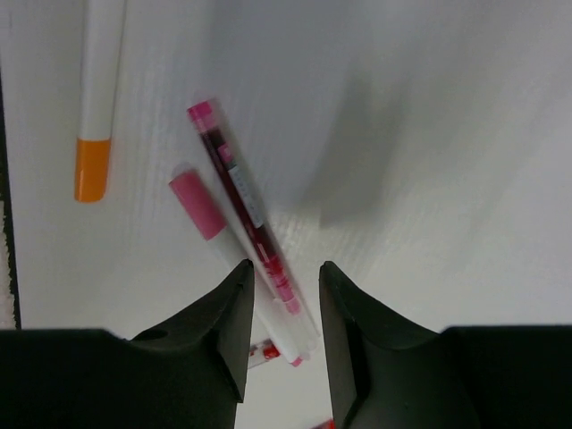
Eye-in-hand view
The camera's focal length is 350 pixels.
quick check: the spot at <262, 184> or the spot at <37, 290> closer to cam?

the spot at <262, 184>

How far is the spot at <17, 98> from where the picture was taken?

0.146 m

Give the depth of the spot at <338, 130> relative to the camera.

0.149 m

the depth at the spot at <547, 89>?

0.139 m

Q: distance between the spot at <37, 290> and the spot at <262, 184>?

0.140 m

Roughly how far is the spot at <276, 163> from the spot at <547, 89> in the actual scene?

0.113 m

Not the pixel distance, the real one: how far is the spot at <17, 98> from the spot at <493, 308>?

0.248 m

